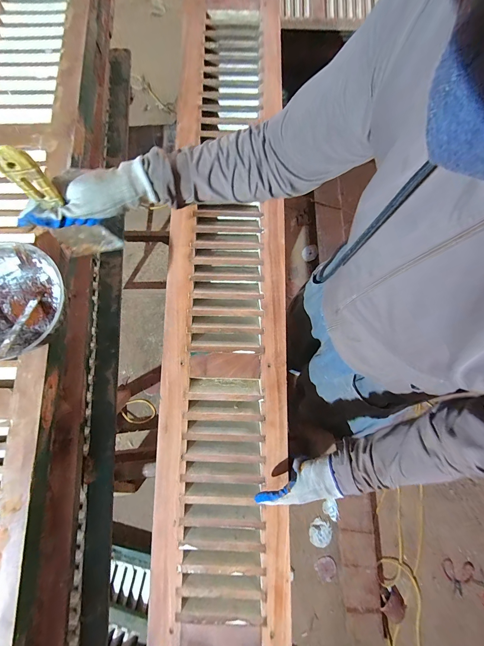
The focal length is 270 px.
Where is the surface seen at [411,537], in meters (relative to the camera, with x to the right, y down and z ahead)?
(0.708, 0.911, 1.124)

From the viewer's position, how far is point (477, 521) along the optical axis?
1.17m

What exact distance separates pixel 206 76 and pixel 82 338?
79.1 cm

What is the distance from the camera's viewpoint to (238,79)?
0.85 m

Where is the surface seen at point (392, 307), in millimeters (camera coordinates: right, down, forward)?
(146, -12, 282)

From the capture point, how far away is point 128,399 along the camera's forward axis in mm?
1260

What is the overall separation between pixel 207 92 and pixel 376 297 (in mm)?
819

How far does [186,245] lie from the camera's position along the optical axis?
26.90 inches

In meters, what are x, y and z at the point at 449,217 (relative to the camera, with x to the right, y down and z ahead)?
(0.150, -0.074, 0.218)

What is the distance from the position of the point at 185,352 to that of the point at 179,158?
0.37 meters

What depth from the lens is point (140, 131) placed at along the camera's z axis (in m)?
0.84

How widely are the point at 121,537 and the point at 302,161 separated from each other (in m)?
1.50

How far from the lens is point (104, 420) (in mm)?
629

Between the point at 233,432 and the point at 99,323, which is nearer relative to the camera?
the point at 233,432

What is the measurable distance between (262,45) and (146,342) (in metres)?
1.16

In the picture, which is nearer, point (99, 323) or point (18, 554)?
point (18, 554)

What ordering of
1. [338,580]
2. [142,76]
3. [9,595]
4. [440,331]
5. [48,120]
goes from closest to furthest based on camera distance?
1. [440,331]
2. [9,595]
3. [48,120]
4. [338,580]
5. [142,76]

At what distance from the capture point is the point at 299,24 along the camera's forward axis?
1369mm

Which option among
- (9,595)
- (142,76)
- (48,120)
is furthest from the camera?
(142,76)

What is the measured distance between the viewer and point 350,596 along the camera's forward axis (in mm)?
1048

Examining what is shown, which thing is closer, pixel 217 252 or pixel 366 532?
pixel 217 252

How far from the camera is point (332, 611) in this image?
3.392 ft

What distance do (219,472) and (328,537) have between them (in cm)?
94.1
